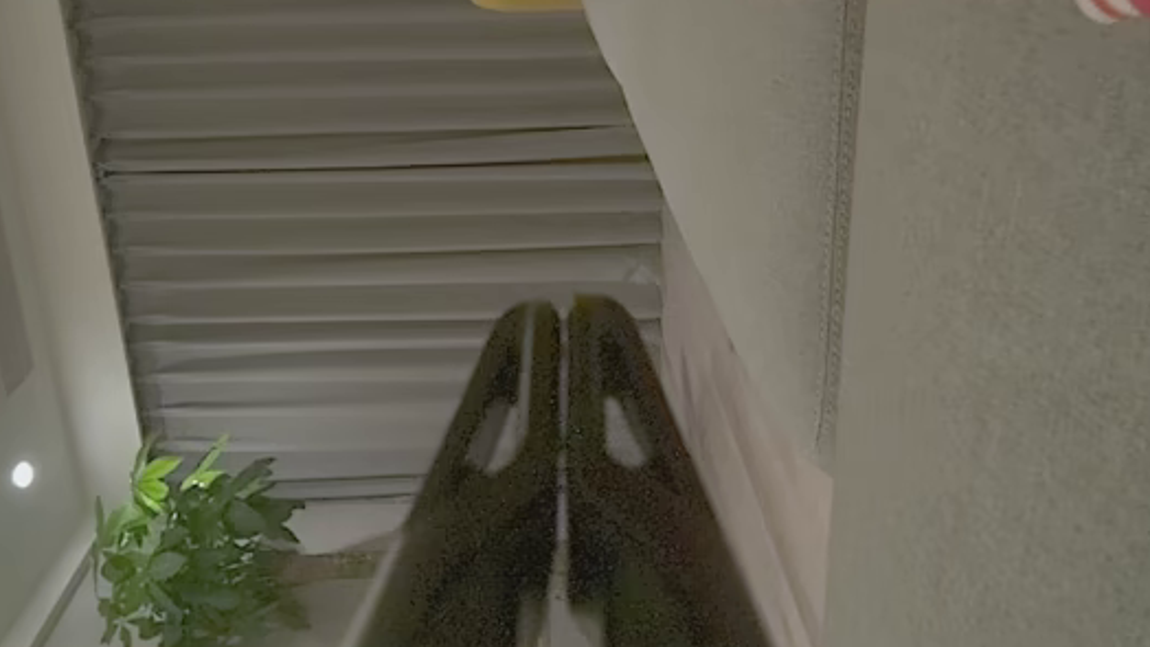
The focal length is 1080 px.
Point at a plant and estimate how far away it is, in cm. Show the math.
Position in the image: (194, 542)
Edges: (103, 636), (277, 495)
Span in the image = √((277 - 103)² + (636 - 495)²) = 224 px
Actual span ≈ 72.1 cm
Distance = focal length × actual span / span in the image = 1080 × 72.1 / 224 = 347.6 cm
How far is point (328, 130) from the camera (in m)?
3.83
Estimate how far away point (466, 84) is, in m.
3.79
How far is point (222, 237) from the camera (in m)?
3.96
